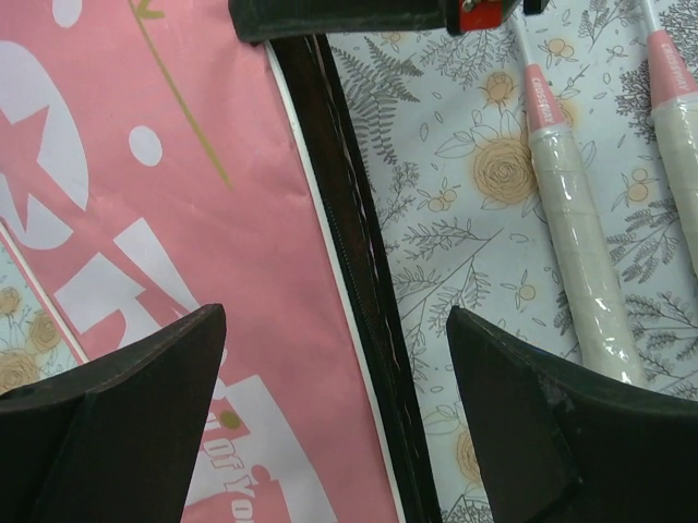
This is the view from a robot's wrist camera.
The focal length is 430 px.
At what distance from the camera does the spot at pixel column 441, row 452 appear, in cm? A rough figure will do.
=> Around 25 centimetres.
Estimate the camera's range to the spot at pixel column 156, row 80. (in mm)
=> Around 158 millimetres.
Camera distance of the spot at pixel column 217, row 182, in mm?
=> Around 167 millimetres.
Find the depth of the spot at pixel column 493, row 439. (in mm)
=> Around 108 millimetres.
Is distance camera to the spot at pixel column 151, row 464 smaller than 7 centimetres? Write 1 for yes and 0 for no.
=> 0
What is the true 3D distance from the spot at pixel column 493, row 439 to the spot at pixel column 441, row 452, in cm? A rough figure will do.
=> Around 16 centimetres.
